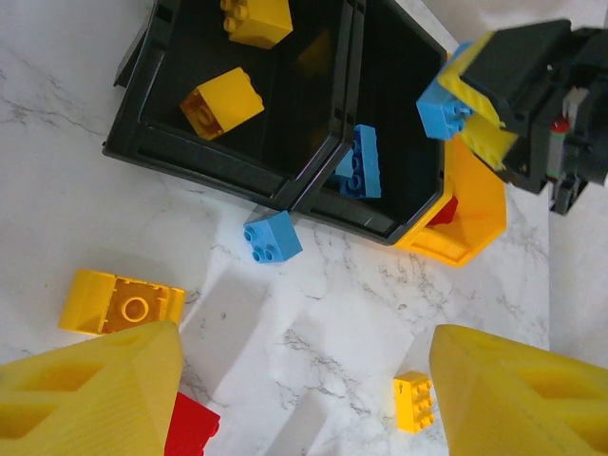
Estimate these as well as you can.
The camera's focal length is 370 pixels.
### How far above or below the gripper's pointing line does the blue lego at (437, 108) sit in the in-hand camera? Tell me briefly.
Just 1.9 cm up.

### What's the sideways correction so the jaws line up with the blue lego at (437, 108)? Tell me briefly.
It's 8.6 cm right.

### What advance is still needed to bring the fingertips level with the blue lego at (437, 108)? Tell me briefly.
18.7 cm ahead.

